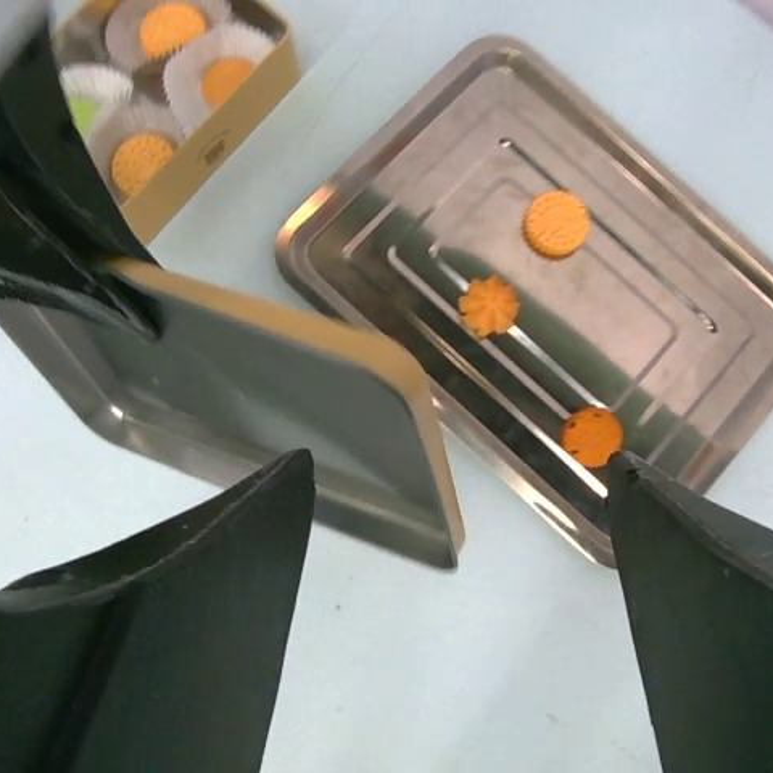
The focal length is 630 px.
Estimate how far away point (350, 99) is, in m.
0.468
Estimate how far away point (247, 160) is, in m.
0.455
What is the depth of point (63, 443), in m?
0.419
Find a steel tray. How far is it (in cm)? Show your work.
Location: (669, 326)
Edges: (378, 132), (732, 458)
Apparent span = √((732 − 378)² + (458 − 132)²) = 481 px
Actual span ≈ 34.8 cm
Distance = focal length × actual span / apparent span = 630 × 34.8 / 481 = 45.6 cm
